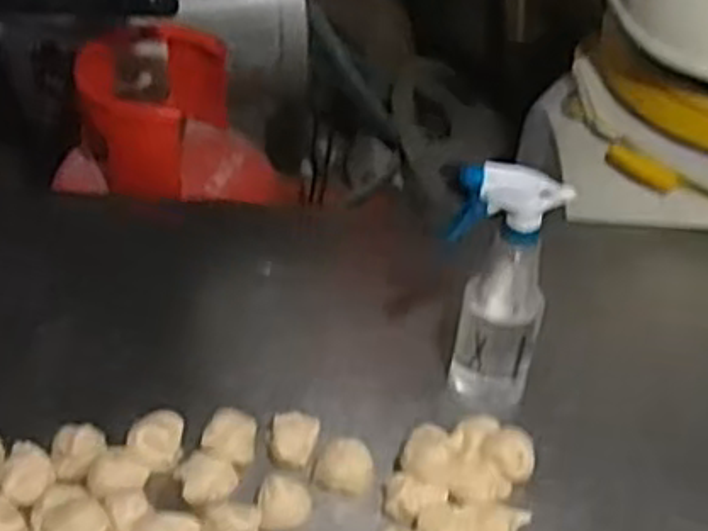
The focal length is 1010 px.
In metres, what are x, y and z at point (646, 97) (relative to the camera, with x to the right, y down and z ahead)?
(0.345, -0.197, 1.184)

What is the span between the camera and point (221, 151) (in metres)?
1.324

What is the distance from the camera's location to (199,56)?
4.267 ft

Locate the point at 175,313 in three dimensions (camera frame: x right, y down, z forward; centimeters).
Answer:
(-16.7, 4.6, 95.5)

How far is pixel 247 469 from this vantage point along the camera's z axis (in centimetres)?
81.1

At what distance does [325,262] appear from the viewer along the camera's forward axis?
1024 millimetres

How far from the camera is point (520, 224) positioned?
75.3cm

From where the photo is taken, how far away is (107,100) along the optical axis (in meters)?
1.195

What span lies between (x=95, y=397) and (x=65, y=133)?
66.9 centimetres

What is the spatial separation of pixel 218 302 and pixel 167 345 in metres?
0.063

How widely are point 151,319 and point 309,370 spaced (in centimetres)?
16.4

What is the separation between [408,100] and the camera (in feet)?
7.053

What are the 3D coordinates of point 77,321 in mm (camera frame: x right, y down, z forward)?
(-258, 53, 954)

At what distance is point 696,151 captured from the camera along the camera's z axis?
1.162m

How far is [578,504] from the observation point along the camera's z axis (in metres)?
0.820

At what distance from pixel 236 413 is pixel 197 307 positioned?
15.8 cm
